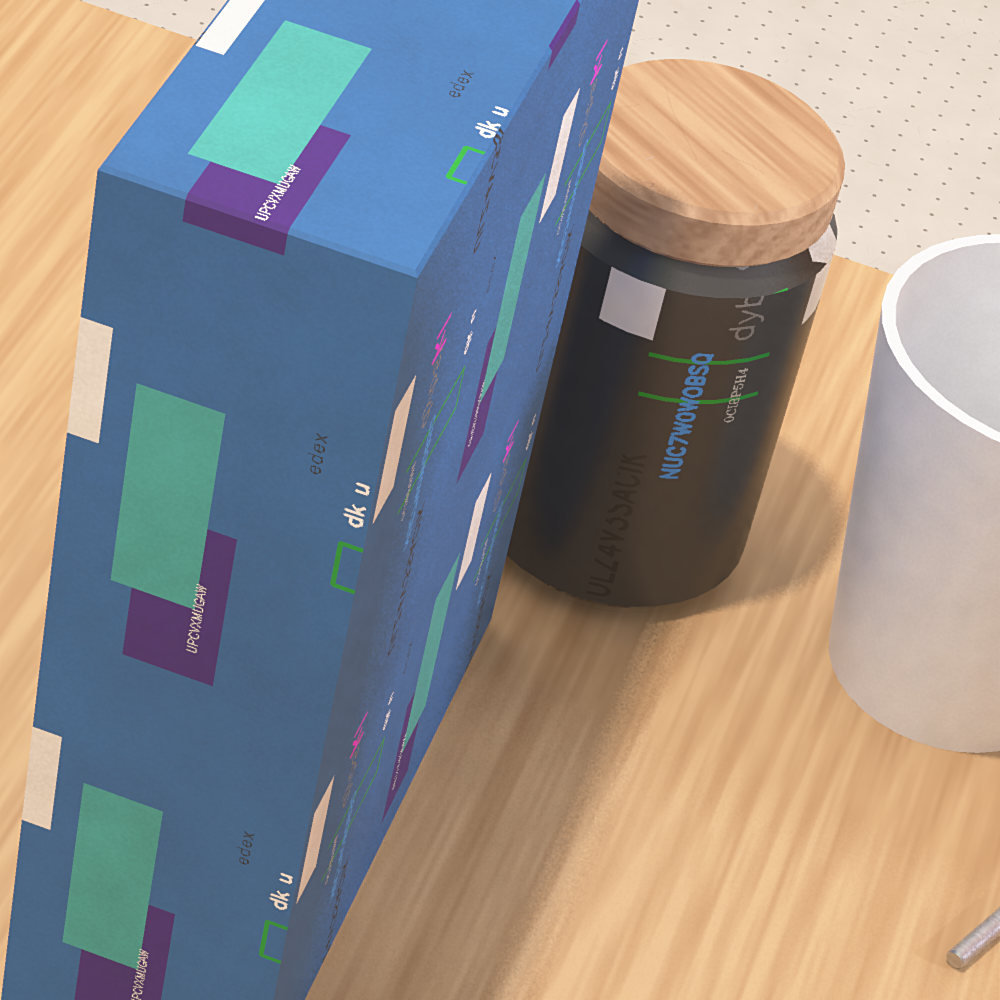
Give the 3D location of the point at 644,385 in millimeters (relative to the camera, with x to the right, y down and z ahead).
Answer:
(32, -26, 735)

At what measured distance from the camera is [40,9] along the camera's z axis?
0.934 m

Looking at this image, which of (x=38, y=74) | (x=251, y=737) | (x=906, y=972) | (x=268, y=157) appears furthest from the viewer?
(x=38, y=74)

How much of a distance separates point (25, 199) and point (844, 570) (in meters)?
0.247

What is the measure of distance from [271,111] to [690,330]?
198 millimetres

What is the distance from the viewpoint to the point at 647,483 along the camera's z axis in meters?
0.753

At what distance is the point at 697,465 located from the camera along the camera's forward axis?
2.467 feet

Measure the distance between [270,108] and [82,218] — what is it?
327 millimetres

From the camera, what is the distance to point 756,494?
78.0 centimetres

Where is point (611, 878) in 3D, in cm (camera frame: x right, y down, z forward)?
(2.4, 8.3, 72.0)

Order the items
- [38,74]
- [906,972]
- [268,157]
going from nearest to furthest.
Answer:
[268,157], [906,972], [38,74]

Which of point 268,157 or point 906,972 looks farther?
point 906,972

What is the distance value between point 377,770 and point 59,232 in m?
0.244

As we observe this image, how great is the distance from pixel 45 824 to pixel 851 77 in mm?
1753

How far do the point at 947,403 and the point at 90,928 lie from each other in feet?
0.704

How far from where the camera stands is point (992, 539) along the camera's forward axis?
0.717 m

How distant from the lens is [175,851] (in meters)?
0.617

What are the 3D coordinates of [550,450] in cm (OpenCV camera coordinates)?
(1.2, -1.1, 75.8)

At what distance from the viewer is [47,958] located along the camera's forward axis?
647 mm

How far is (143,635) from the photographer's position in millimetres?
585

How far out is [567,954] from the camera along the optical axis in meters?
0.701

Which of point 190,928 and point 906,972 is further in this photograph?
point 906,972
